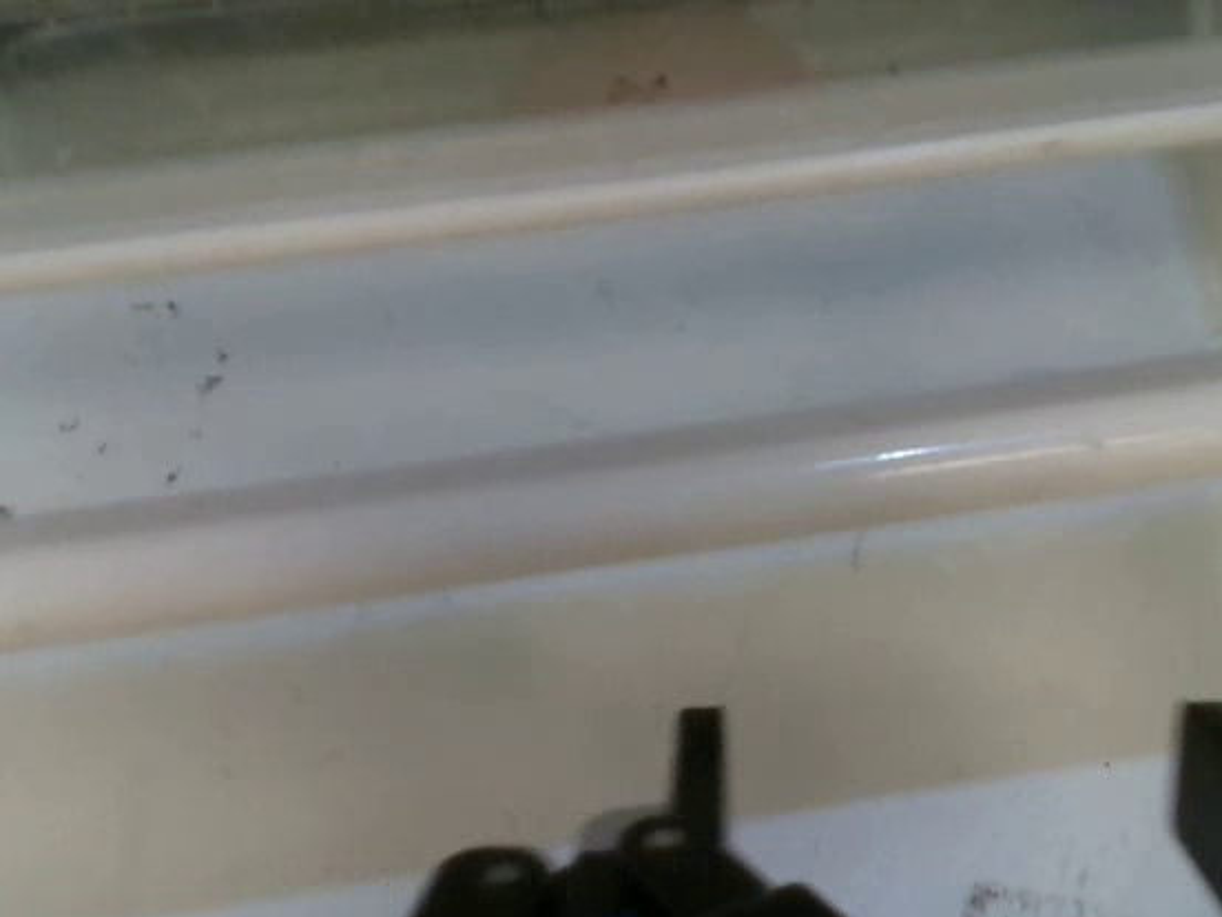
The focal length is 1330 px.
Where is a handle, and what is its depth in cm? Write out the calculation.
Pixel: (667, 506)
Edges: (700, 431), (716, 547)
Span in the image = sqrt((716 - 700)^2 + (547 - 431)^2) = 117 px
Actual span ≈ 2.0 cm
Depth = focal length * actual span / span in the image = 1330 * 2.0 / 117 = 22.7 cm
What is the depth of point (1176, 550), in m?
0.315
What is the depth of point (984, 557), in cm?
31.6
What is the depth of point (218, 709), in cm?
30.0
